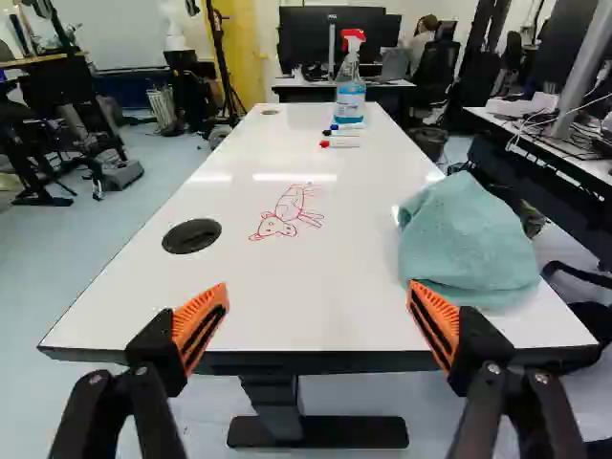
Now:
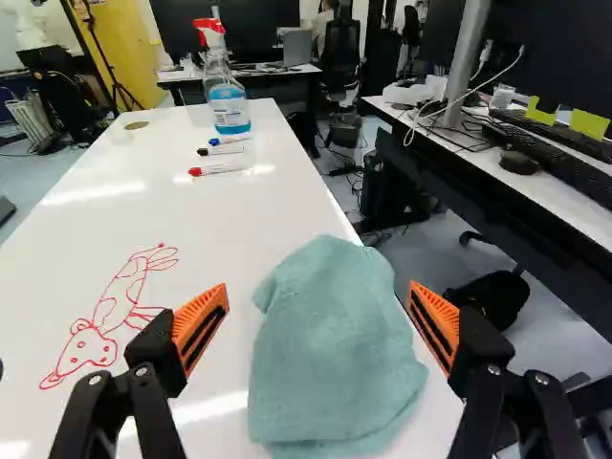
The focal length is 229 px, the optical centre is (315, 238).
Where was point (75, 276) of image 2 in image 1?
[255, 190]
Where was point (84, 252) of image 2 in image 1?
[257, 179]
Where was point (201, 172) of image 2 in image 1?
[328, 145]
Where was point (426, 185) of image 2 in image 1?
[524, 193]
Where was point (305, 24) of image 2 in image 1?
[402, 45]
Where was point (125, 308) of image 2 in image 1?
[295, 211]
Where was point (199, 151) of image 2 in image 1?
[324, 132]
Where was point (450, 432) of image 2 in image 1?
[558, 320]
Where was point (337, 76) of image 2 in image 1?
[427, 94]
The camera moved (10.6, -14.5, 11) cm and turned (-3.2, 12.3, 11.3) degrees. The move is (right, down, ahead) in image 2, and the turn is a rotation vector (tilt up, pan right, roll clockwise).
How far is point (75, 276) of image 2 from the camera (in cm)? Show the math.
Same point in image 1: (255, 190)
Lens distortion: too large to triangulate
Estimated depth ≈ 32.3 cm
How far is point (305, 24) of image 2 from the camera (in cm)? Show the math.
Same point in image 1: (402, 45)
Lens distortion: small
Corrected for the turn = (402, 45) rotated by (3.2, -12.3, -11.3) degrees = (312, 22)
Disparity in x = 312 − 305 = 7 px, too small to triangulate
Estimated depth ≈ 379.2 cm
